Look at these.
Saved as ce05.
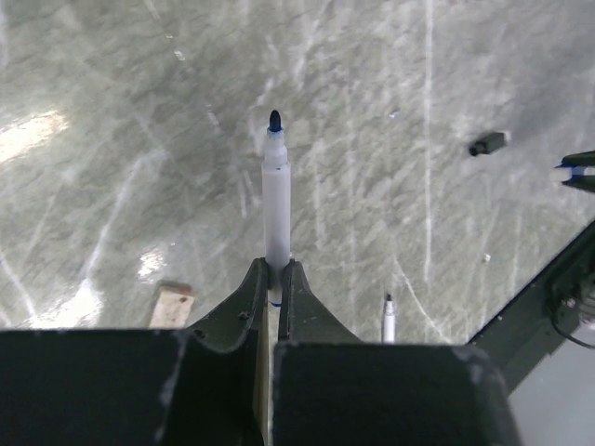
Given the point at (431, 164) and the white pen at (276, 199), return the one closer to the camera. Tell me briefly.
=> Looks like the white pen at (276, 199).
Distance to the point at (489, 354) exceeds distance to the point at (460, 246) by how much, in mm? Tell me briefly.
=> Depth difference is 57 mm.
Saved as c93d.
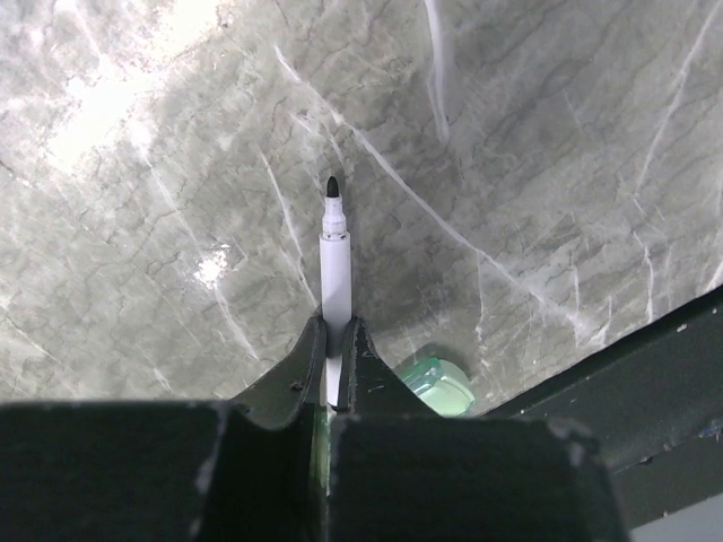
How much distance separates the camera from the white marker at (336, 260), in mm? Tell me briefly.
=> Its depth is about 130 mm.
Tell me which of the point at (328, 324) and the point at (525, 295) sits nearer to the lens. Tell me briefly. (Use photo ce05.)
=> That's the point at (328, 324).
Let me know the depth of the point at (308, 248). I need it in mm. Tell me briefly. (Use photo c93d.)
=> Its depth is about 136 mm.
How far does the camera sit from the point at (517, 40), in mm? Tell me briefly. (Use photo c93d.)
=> Close to 108 mm.
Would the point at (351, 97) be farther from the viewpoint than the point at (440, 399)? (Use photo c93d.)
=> no
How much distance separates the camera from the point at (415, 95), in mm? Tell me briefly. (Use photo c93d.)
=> Roughly 114 mm.
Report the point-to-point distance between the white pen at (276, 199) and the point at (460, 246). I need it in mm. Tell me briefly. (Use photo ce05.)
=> About 272 mm apart.
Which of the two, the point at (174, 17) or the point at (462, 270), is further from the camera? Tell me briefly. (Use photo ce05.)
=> The point at (462, 270).
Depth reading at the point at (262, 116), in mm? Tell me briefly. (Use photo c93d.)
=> Somewhere near 115 mm.
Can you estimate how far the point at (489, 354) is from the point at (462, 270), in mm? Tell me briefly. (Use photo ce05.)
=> 121 mm or so.
